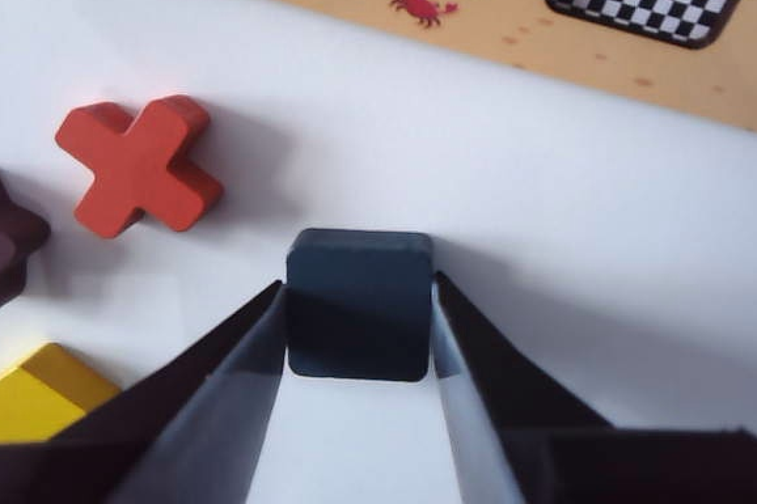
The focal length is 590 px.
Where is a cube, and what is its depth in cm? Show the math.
Location: (359, 301)
Endpoints: (355, 378), (362, 231)
Span in pixels = √((362 - 355)² + (378 - 231)²) = 147 px
True span ≈ 3.0 cm
Depth = focal length · true span / span in pixels = 590 · 3.0 / 147 = 12.0 cm
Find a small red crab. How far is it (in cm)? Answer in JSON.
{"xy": [424, 3], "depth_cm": 11.6}
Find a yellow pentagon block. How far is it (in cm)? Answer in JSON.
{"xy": [26, 406], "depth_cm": 14.3}
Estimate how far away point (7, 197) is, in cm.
13.9
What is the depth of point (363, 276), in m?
0.116
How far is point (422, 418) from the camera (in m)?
0.151
